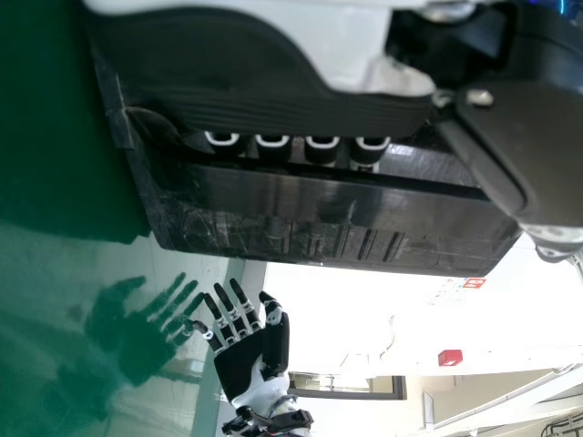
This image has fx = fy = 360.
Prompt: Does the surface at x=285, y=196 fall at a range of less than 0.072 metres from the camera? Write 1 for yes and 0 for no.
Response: 0

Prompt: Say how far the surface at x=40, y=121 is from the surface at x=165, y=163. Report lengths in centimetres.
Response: 6.0 centimetres.

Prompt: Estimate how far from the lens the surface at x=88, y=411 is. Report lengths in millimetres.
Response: 174 millimetres.

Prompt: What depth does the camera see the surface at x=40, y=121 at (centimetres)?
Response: 12.3 centimetres.

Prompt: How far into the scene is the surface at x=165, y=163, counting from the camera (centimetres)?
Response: 13.0 centimetres.

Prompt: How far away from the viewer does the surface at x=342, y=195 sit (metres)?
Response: 0.133 metres.

